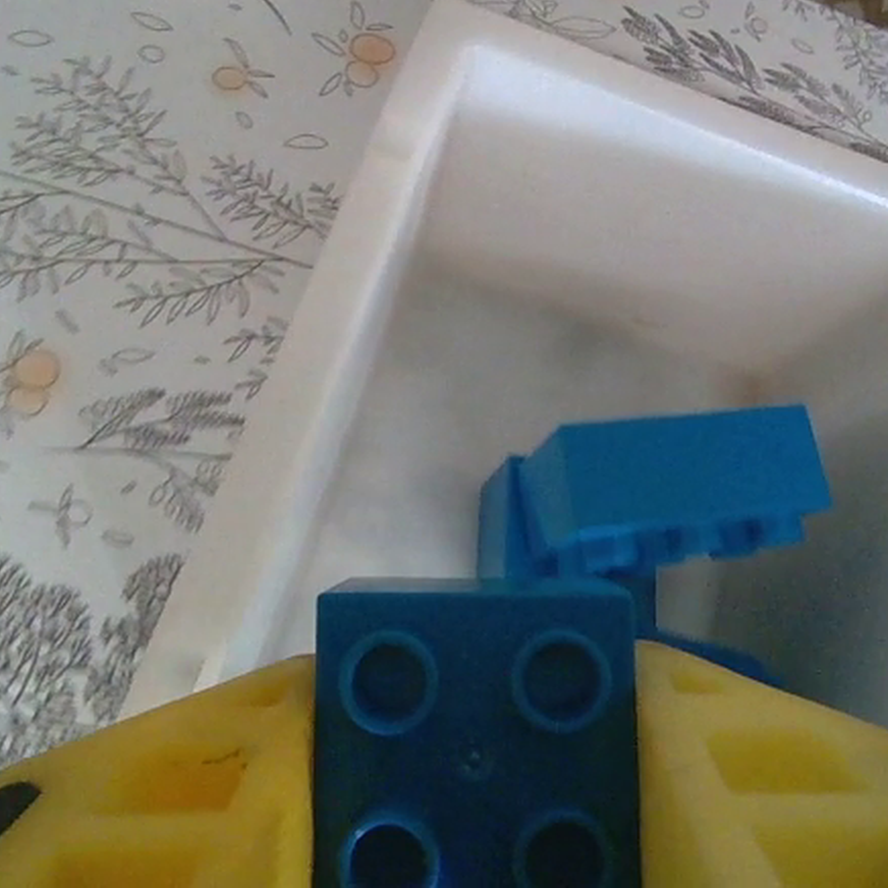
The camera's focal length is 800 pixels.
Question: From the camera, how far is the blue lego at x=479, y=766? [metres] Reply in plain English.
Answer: The blue lego at x=479, y=766 lies at roughly 0.075 metres from the camera.

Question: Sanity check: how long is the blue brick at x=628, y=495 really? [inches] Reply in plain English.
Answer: Tip to tip, the blue brick at x=628, y=495 measures about 2.2 inches.

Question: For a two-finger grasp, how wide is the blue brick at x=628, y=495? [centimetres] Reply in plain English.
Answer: Width-wise, the blue brick at x=628, y=495 comes in at 2.4 centimetres.

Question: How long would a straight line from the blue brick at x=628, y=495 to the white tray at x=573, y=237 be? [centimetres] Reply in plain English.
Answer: A string stretched from the blue brick at x=628, y=495 to the white tray at x=573, y=237 would measure 7.4 centimetres.

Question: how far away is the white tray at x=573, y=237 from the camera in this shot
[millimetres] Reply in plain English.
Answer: The z-distance from the camera to the white tray at x=573, y=237 is 184 millimetres.

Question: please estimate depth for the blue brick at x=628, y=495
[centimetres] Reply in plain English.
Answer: The depth of the blue brick at x=628, y=495 is 13.4 centimetres.

